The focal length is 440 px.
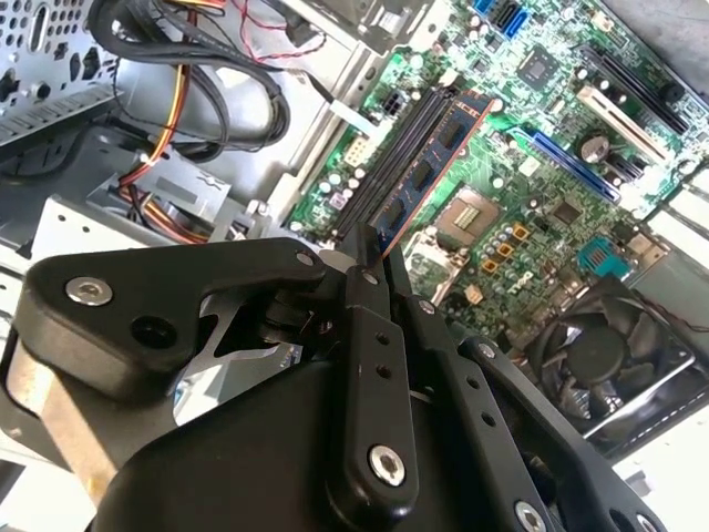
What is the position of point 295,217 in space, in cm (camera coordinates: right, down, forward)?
(-4.6, -3.8, 34.8)

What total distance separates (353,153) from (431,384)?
242mm

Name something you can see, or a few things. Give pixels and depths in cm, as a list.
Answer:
- ram [423, 176]: 14.1 cm
- green motherboard [521, 123]: 31.3 cm

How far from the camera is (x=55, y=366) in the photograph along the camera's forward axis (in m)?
0.07

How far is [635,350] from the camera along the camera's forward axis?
27.8cm

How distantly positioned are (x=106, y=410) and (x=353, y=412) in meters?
0.04

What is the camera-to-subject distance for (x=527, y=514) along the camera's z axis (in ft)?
0.21

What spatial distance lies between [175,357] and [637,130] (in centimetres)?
34.4

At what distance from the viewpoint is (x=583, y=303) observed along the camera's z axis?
33.2 cm

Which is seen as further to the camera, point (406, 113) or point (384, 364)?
point (406, 113)

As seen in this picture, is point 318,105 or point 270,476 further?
point 318,105

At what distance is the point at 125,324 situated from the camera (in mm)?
67

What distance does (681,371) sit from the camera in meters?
0.26

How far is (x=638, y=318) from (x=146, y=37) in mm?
353

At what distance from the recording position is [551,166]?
33.2 cm

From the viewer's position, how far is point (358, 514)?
0.06m

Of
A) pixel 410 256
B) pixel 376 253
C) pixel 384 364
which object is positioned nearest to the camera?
pixel 384 364

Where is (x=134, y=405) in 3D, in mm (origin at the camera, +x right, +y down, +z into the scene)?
(-34, 22, 67)
